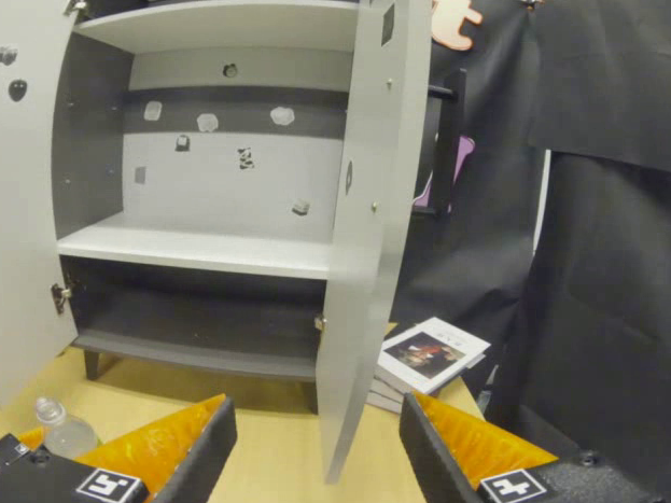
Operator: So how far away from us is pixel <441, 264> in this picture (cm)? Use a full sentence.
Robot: The depth of pixel <441, 264> is 106.9 cm.
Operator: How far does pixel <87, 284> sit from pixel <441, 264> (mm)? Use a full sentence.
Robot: The real-world distance between pixel <441, 264> and pixel <87, 284> is approximately 973 mm.
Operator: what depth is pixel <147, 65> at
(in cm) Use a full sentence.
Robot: From the lens, pixel <147, 65> is about 58.2 cm away.
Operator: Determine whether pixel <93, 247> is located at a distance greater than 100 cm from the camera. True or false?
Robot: false
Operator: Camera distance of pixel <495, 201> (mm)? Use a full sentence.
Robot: The camera sees pixel <495, 201> at a depth of 1009 mm.
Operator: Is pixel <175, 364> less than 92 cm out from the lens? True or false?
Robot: true
